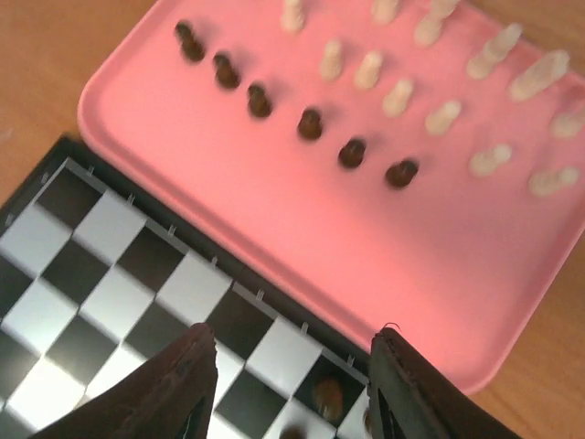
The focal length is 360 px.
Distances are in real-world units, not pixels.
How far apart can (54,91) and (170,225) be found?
0.13 meters

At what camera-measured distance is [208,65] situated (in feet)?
0.79

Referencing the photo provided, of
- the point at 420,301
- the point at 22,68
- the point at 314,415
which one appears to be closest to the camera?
the point at 314,415

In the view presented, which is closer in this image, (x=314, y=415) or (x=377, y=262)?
(x=314, y=415)

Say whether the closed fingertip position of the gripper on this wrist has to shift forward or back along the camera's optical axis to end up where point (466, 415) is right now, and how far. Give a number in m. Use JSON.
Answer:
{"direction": "back", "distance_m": 0.041}

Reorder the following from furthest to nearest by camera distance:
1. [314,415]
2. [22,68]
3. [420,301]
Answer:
1. [22,68]
2. [420,301]
3. [314,415]

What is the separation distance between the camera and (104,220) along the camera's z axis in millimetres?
213

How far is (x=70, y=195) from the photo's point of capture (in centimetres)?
21.5

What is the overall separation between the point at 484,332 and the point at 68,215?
26.4 centimetres

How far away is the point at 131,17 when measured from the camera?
249 millimetres

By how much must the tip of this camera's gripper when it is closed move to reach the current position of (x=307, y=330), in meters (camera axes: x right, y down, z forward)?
(0.007, 0.030, 0.110)

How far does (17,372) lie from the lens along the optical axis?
0.656ft

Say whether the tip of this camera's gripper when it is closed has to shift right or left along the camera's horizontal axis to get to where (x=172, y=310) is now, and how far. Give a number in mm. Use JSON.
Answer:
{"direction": "left", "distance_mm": 71}

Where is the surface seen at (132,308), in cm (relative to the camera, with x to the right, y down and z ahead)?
(-9.3, 5.2, 20.6)

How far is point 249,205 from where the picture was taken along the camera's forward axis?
0.749 feet

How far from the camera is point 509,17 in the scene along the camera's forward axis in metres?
0.25

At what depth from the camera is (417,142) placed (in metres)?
0.23

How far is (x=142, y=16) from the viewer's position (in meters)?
0.25

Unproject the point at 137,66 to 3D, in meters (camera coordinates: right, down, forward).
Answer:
(-0.105, -0.103, 0.241)

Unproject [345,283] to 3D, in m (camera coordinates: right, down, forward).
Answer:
(0.033, 0.040, 0.222)

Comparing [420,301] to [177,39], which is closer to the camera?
[420,301]

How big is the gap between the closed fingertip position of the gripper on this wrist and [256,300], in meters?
0.12

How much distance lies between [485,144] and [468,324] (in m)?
0.12

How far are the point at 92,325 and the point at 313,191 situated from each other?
15.2cm

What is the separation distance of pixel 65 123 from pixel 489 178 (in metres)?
0.28

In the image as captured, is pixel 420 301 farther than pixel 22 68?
No

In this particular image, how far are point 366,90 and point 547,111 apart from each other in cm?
12.3
